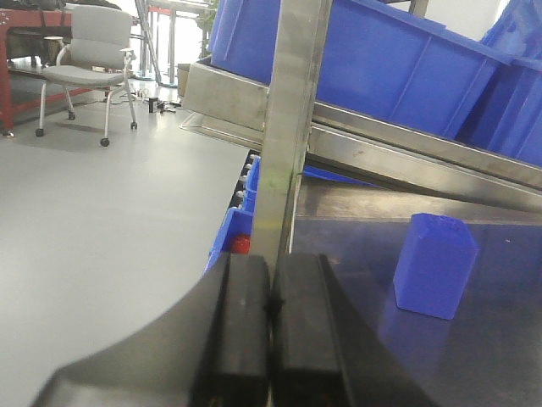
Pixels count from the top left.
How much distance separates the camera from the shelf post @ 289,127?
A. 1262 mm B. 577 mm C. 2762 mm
B

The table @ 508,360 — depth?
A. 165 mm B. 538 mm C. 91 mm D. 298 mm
D

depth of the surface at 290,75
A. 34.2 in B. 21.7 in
B

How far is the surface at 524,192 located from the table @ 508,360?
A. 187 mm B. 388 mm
B

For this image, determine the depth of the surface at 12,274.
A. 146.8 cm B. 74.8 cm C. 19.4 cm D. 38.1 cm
A

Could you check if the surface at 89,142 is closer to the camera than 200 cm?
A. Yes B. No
B

